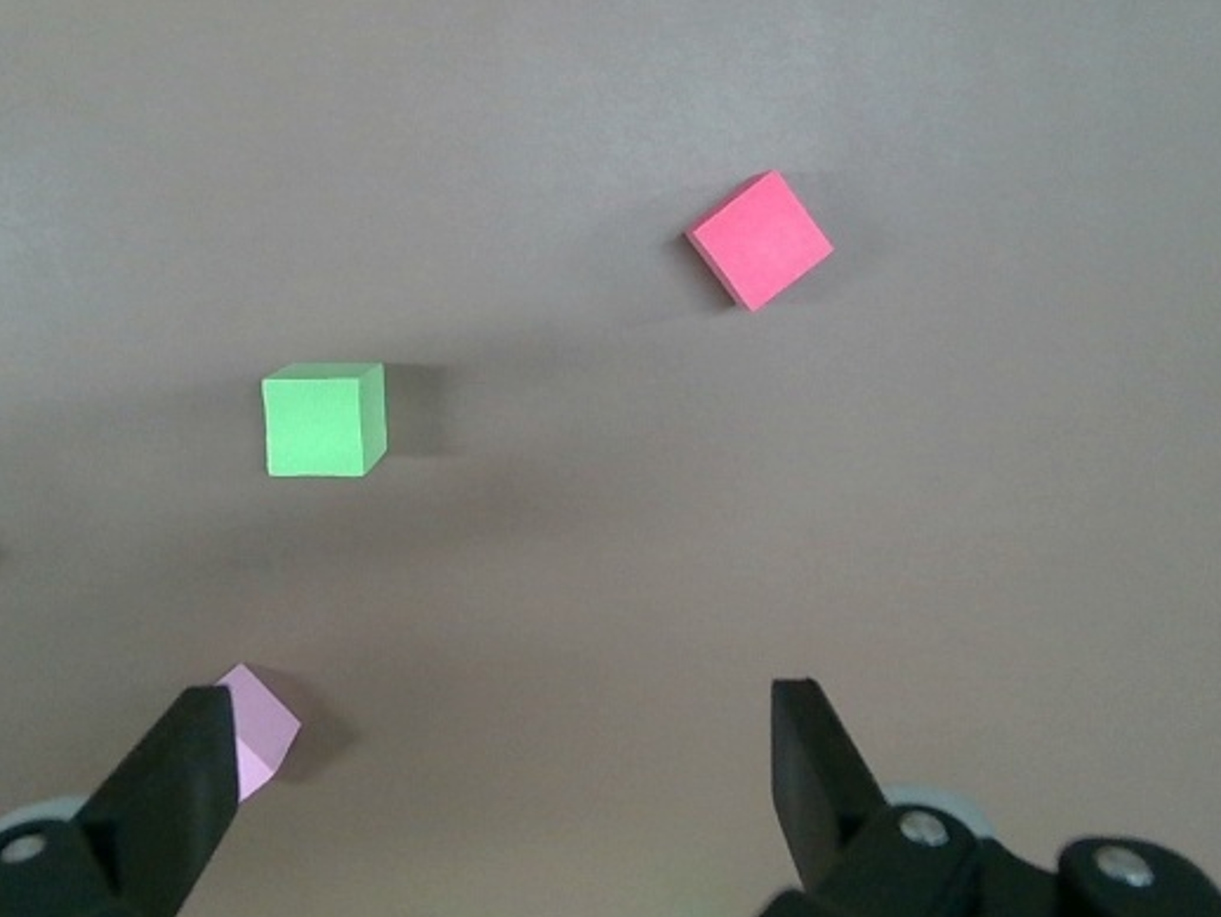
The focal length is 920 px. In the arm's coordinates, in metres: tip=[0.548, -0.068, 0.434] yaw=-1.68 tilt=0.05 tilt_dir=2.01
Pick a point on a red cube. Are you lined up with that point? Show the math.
Red cube: at (762, 239)
Where the gripper would land: (573, 357)
Error right in the picture ~ 0.110 m
Error up in the picture ~ 0.075 m
Picture right, in the arm's axes = (cos(yaw), sin(yaw)) = (cos(-1.68), sin(-1.68)) = (-0.109, -0.994)
Picture up, in the arm's axes = (-sin(yaw), cos(yaw)) = (0.994, -0.109)
Move = error right * picture right + error up * picture up = 0.110 * (-0.109, -0.994) + 0.075 * (0.994, -0.109) = (0.063, -0.118) m
New position = tip + move = (0.548, -0.068) + (0.063, -0.118) = (0.611, -0.186) m
Length of the move = sqrt(0.063**2 + (-0.118)**2) = 0.134 m
Lined up (within 0.02 m)? 0.134 >= 0.02, so no
